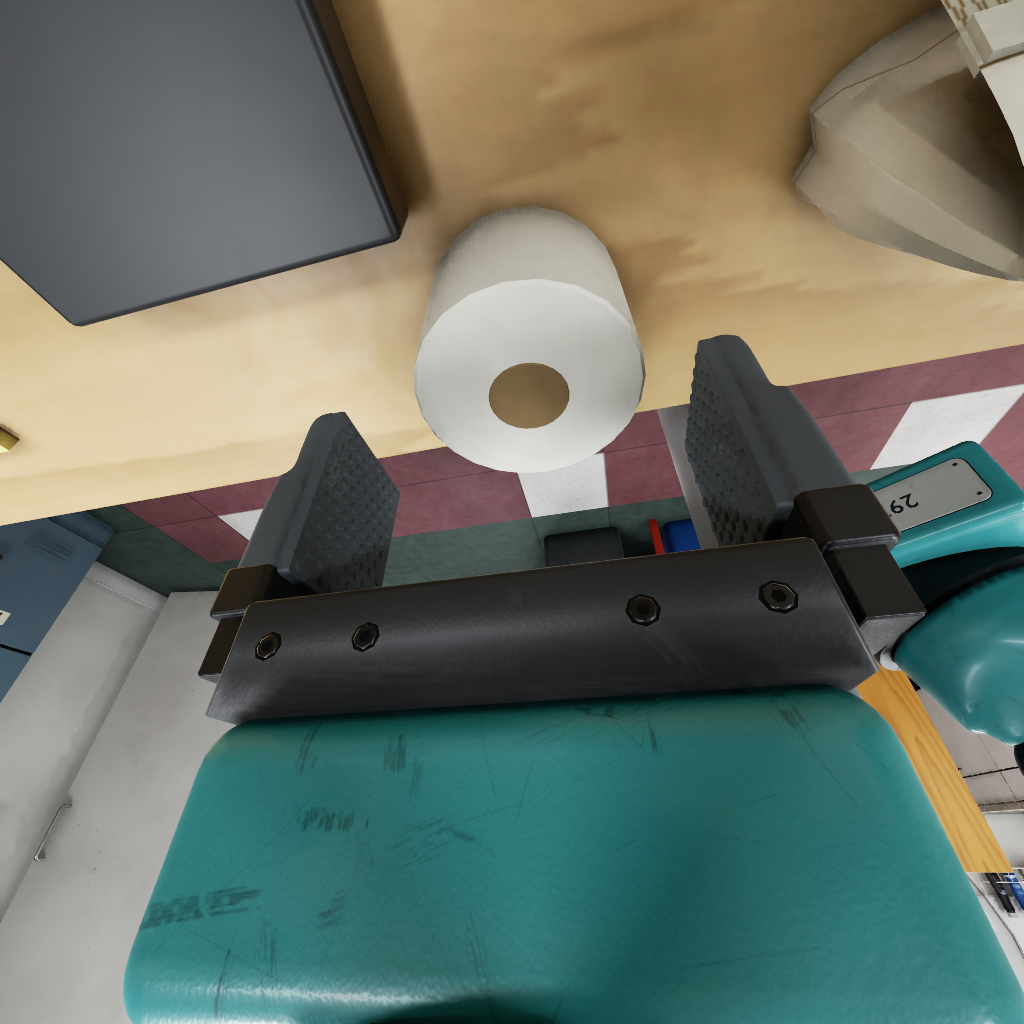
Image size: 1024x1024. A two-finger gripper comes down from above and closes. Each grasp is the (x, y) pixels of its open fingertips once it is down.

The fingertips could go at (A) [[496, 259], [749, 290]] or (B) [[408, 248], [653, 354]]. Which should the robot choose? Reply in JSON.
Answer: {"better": "B", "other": "finger_hits_object"}

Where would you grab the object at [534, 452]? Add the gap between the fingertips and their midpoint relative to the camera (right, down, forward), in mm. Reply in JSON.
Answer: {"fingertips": [[398, 349], [658, 331]], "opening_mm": 90, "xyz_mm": [5, -59, 150]}

